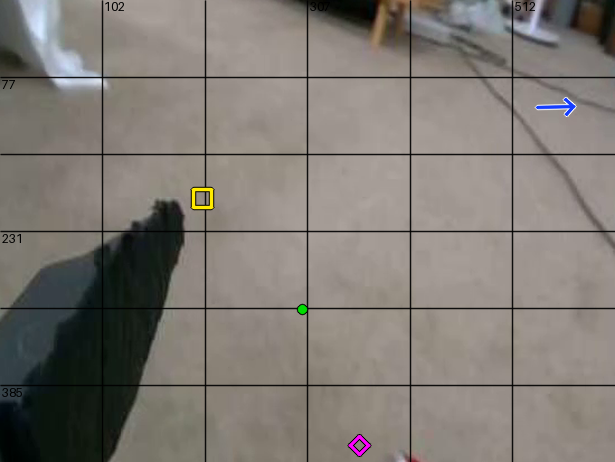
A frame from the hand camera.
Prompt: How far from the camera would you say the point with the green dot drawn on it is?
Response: Close to 71.9 centimetres.

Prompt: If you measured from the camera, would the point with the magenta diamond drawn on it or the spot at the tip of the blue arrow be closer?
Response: Should be the point with the magenta diamond drawn on it.

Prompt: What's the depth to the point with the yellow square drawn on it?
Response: Roughly 89.6 centimetres from the viewpoint.

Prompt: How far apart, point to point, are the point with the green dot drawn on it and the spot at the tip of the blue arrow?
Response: 163.6 centimetres or so.

